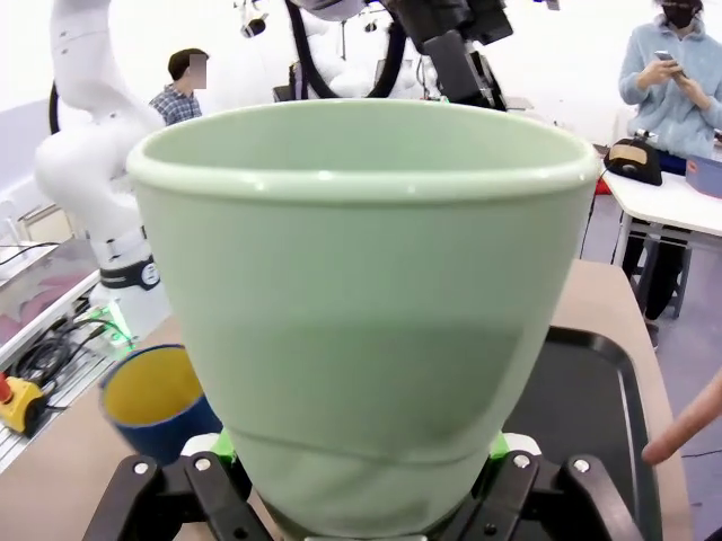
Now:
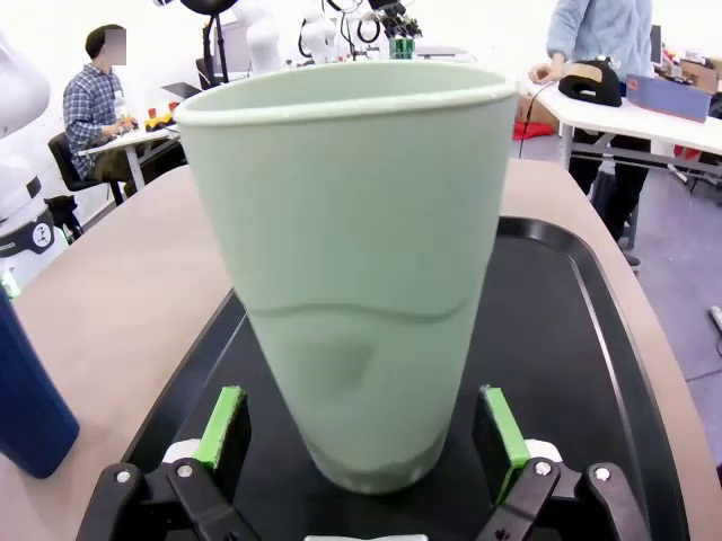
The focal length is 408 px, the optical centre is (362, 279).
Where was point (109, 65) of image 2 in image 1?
[191, 89]
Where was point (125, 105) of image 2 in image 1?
hidden
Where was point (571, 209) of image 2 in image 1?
[625, 322]
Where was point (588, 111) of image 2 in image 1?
[649, 198]
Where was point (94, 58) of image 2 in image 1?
[176, 79]
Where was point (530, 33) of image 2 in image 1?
[597, 89]
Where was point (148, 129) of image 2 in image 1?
hidden
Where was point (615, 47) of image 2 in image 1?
[678, 128]
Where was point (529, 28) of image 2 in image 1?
[596, 85]
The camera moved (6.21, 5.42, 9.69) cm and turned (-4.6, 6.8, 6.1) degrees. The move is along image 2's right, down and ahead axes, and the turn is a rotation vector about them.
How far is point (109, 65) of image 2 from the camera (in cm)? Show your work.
Same point in image 1: (191, 89)
Lens distortion: too large to triangulate
Estimated depth ≈ 188.0 cm
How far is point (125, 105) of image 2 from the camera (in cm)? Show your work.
Same point in image 1: hidden, so can't triangulate
Estimated depth ≈ 190.8 cm
